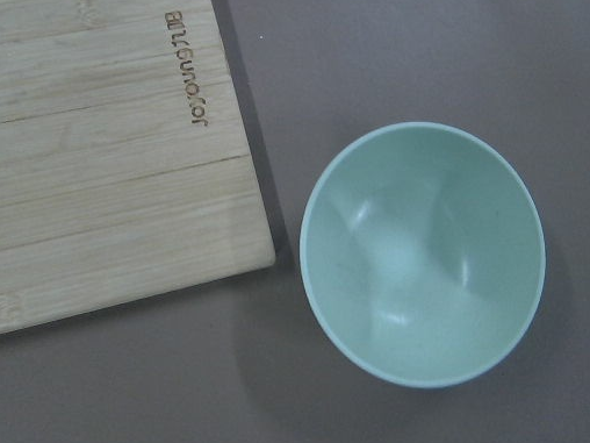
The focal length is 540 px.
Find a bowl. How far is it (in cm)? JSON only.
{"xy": [422, 244], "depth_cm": 33.5}
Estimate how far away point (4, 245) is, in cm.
28.1
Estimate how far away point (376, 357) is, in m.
0.289
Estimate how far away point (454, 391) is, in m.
0.334
